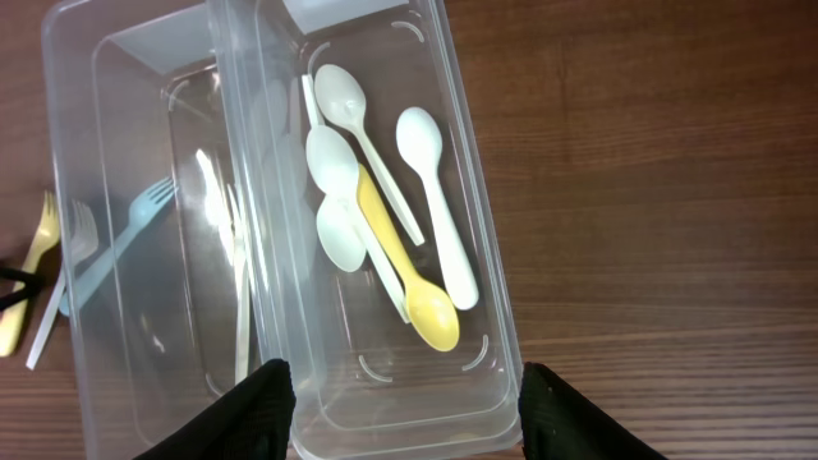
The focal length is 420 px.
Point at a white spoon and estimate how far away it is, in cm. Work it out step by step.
Position in the image: (418, 133)
Edges: (408, 108), (474, 305)
Size in pixels = √((474 - 408)² + (305 - 108)²) = 208 px
Actual size ≈ 15.4 cm
Depth = focal length · actual size / size in pixels = 420 · 15.4 / 208 = 31.1 cm
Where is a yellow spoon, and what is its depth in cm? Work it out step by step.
Position in the image: (430, 308)
Edges: (359, 181), (452, 349)
Size in pixels = √((452 - 359)² + (349 - 181)²) = 192 px
Actual size ≈ 14.3 cm
Depth = focal length · actual size / size in pixels = 420 · 14.3 / 192 = 31.3 cm
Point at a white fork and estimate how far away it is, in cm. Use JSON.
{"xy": [83, 244], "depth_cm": 37.6}
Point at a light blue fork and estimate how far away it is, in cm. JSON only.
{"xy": [148, 203], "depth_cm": 36.6}
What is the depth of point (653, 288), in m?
0.290
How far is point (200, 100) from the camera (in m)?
0.366
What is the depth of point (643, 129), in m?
0.300
